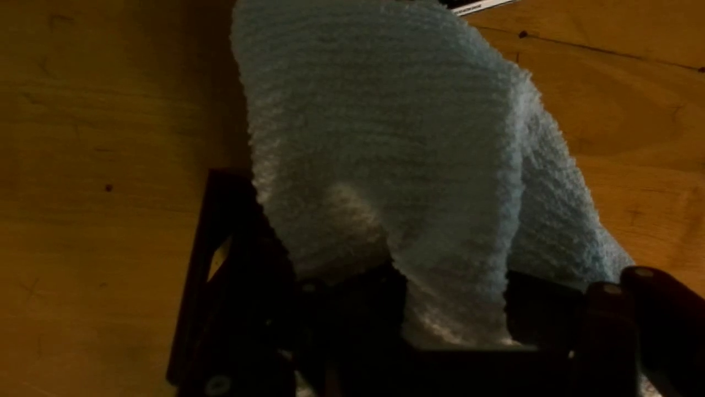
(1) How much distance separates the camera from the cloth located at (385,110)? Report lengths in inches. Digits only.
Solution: 5.4
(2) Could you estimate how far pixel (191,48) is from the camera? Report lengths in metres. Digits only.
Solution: 0.255
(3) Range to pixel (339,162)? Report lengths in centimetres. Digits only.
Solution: 14.0
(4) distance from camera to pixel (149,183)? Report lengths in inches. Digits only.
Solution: 10.3
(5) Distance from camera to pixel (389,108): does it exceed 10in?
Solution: no
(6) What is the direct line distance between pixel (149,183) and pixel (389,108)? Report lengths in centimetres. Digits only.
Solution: 19.2
